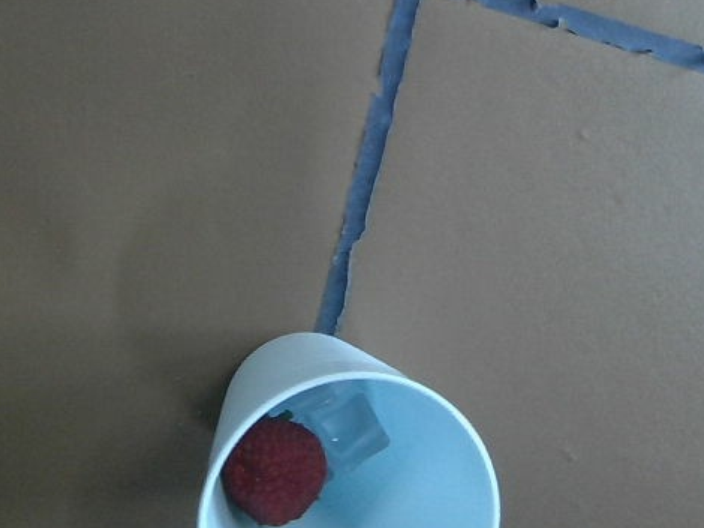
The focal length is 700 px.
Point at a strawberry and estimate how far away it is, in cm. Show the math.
Position in the image: (276, 468)
Edges: (245, 510), (309, 431)
Size in the image = √((309 − 245)² + (510 − 431)²) = 102 px
True size ≈ 3.1 cm
Depth = focal length × true size / size in the image = 700 × 3.1 / 102 = 21.3 cm
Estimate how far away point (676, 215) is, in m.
0.28
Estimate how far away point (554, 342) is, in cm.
27.0
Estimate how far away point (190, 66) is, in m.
0.24
